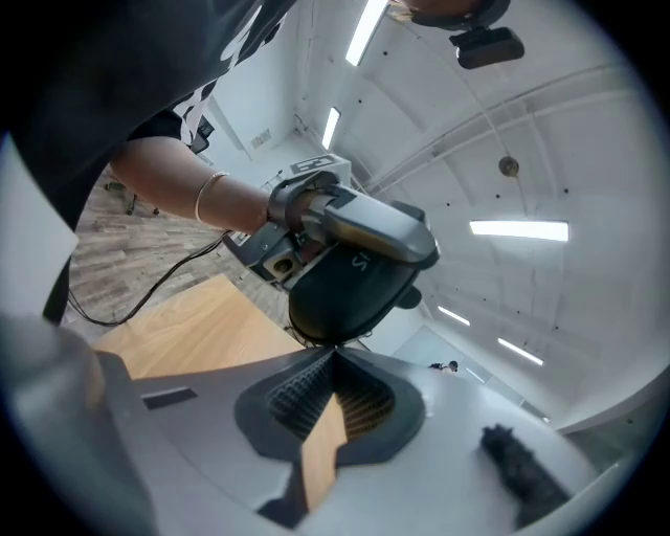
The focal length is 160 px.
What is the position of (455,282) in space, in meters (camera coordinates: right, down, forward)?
(3.718, 0.466, 4.251)

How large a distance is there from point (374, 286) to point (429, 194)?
3.65 meters

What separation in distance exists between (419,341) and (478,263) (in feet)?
12.72

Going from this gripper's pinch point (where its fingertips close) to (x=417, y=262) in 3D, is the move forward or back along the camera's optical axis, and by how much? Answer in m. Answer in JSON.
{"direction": "back", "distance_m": 0.033}

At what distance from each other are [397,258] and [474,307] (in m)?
6.14

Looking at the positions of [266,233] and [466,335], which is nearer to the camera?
[266,233]

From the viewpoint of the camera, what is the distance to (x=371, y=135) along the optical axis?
2668 mm

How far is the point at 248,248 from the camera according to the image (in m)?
0.12

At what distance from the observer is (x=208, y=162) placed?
2228 mm

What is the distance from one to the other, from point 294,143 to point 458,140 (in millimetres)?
4306

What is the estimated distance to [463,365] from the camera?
367.9 centimetres

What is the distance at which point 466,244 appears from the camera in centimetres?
290.3

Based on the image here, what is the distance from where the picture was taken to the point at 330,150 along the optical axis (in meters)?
3.30

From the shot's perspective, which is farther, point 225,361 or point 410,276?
point 225,361

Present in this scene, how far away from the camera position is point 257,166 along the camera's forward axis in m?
3.84

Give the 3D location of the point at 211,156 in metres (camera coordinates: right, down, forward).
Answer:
(-2.874, -2.547, 2.593)

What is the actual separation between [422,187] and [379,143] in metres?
1.28

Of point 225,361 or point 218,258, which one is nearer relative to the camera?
point 225,361

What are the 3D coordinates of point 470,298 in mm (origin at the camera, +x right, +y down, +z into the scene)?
(4229, 1004, 4076)

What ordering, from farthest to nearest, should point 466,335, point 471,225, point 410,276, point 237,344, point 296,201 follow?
point 466,335, point 471,225, point 237,344, point 296,201, point 410,276

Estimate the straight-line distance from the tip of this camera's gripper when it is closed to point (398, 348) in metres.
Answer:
6.97

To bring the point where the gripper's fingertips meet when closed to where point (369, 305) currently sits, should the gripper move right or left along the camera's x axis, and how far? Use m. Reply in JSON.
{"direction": "right", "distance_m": 0.025}

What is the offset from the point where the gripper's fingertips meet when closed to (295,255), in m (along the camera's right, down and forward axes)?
(-0.026, -0.062, 0.015)

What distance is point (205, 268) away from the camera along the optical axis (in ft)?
6.24

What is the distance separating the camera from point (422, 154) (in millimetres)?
2144

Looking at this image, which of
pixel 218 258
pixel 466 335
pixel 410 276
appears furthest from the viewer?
pixel 466 335

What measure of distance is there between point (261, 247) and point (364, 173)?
182.67 inches
